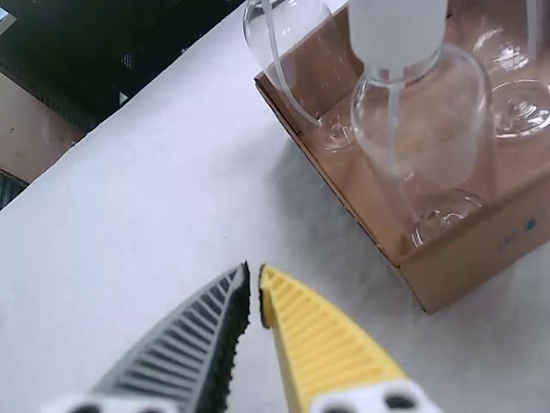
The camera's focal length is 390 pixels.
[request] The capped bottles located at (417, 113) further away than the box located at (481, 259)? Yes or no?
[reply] no
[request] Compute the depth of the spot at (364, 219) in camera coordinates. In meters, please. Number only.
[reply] 0.185
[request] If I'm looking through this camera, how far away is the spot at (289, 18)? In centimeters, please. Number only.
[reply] 15.7
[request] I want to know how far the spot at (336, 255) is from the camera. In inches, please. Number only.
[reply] 7.3
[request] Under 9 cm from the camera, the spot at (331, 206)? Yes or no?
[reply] no
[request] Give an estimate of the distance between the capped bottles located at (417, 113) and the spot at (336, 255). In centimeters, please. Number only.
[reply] 9.8
